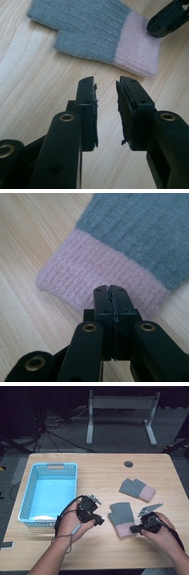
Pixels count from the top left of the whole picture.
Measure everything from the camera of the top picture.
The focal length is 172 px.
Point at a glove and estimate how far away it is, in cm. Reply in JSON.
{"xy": [98, 29], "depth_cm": 19.8}
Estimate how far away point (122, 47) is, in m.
0.20
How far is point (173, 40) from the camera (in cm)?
23.6
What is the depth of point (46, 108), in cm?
16.9
